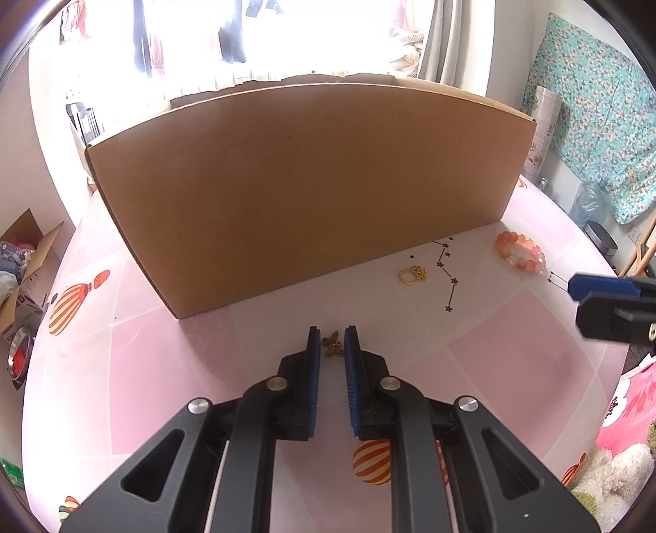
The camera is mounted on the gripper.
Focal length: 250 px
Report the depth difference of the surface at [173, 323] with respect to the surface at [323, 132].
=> Around 4.6 cm deeper.
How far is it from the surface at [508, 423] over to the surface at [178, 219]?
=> About 19.4 cm apart.
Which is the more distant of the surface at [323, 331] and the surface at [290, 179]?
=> The surface at [323, 331] is the farther one.
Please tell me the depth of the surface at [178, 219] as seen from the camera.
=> Approximately 9.5 cm.
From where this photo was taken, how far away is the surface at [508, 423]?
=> Its depth is about 9.4 cm.
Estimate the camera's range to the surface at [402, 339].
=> Approximately 13.5 cm.
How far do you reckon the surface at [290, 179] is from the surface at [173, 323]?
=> The distance is about 11.6 cm.
